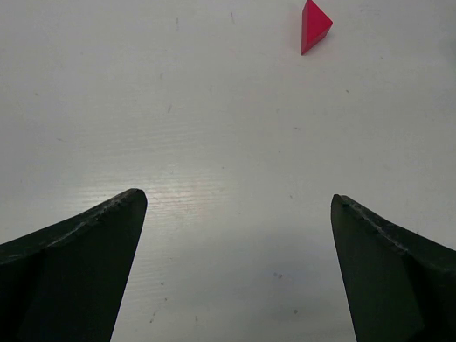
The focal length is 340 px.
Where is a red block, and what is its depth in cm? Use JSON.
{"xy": [316, 23], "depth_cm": 38.2}
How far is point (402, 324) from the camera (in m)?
0.080
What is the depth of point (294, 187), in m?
0.375
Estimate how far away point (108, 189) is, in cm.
35.3
